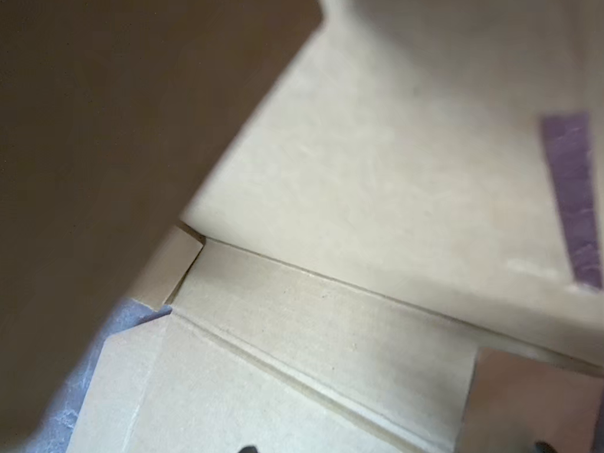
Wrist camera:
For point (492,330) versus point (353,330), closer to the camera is point (492,330).
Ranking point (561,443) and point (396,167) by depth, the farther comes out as point (561,443).
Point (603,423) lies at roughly 90 millimetres from the camera.
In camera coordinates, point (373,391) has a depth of 139 millimetres.
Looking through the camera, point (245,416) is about 177 millimetres away.
